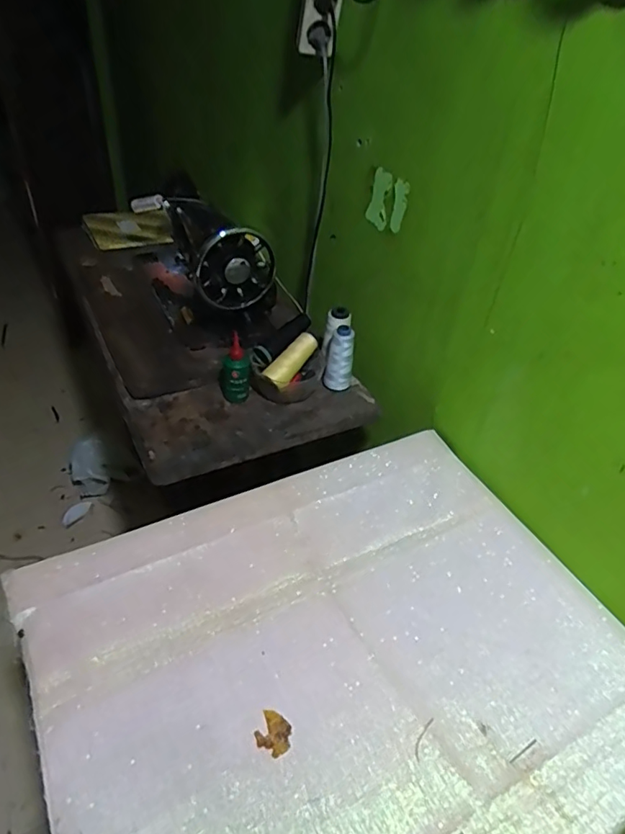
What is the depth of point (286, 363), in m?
0.862
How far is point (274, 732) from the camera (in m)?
0.516
